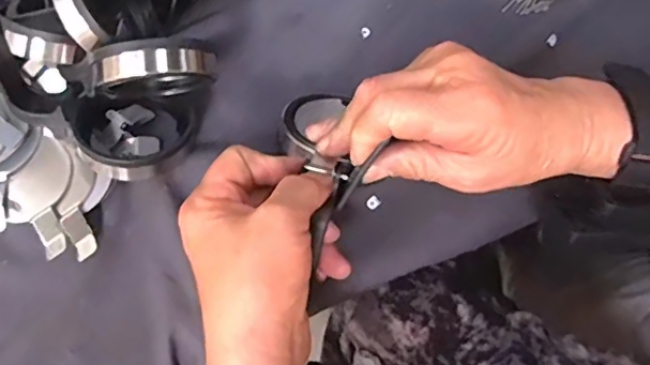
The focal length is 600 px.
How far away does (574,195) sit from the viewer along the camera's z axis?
1.087 feet

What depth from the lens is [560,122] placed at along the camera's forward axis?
0.295m

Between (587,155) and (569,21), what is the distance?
0.173 metres

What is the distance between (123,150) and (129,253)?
6.5 cm

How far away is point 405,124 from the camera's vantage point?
0.891 feet

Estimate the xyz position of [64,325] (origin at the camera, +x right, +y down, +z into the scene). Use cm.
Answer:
(-14.5, 7.9, 32.5)

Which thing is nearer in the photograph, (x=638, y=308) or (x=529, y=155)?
(x=529, y=155)

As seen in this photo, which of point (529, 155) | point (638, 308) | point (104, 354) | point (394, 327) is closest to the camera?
point (529, 155)

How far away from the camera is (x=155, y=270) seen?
335 millimetres

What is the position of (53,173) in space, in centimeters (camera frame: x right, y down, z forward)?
(-17.3, -0.6, 36.2)

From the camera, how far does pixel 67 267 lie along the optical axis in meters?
0.335

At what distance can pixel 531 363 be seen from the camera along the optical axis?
0.418 m

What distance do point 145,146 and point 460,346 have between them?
0.795ft

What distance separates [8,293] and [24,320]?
19 mm

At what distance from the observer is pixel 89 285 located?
0.332m

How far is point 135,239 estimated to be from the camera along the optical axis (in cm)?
34.3

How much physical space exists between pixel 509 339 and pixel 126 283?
252 millimetres

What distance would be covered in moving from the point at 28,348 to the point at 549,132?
0.955 feet

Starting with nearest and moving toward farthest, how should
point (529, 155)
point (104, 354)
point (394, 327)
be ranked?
point (529, 155)
point (104, 354)
point (394, 327)

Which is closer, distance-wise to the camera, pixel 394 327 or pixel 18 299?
pixel 18 299

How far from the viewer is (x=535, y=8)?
43.2 centimetres

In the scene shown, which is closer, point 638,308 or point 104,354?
point 104,354

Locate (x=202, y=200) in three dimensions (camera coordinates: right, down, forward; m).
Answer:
(-0.062, 0.008, 0.293)
